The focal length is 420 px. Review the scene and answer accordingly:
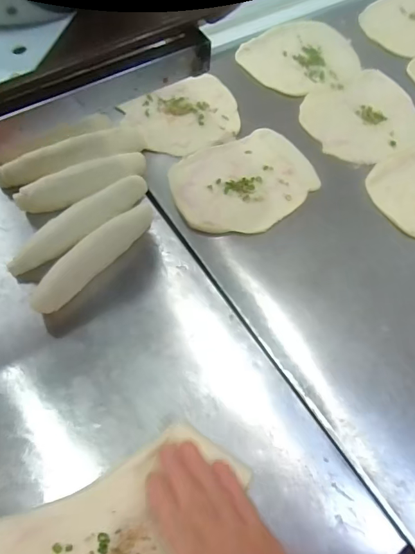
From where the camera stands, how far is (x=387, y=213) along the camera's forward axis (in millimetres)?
506

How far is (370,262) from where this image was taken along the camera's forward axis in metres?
0.47

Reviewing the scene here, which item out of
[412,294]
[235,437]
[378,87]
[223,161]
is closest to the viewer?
[235,437]

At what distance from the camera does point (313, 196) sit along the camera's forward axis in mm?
506

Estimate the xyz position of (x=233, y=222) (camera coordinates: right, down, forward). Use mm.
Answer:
(29, -62, 472)

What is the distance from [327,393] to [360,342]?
0.07 m

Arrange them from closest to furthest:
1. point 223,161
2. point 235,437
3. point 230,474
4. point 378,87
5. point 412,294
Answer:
point 230,474
point 235,437
point 412,294
point 223,161
point 378,87

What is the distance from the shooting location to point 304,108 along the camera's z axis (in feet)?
1.88

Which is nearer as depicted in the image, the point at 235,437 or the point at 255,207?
the point at 235,437

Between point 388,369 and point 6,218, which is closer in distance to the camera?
point 388,369

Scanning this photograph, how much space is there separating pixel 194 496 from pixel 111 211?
11.74 inches

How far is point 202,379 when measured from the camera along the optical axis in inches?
15.75

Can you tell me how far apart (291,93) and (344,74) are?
93mm

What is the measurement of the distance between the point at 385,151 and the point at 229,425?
15.48 inches

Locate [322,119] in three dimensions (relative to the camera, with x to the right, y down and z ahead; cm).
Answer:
(15.4, -21.1, 56.4)

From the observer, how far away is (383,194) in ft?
1.70

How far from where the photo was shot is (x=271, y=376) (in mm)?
407

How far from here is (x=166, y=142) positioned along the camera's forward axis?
515 mm

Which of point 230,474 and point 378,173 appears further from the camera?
point 378,173

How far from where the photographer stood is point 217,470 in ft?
1.10

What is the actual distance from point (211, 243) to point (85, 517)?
28.1cm

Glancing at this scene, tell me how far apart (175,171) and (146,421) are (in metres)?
0.28

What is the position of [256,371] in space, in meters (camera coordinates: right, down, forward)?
(0.048, 0.092, 0.409)
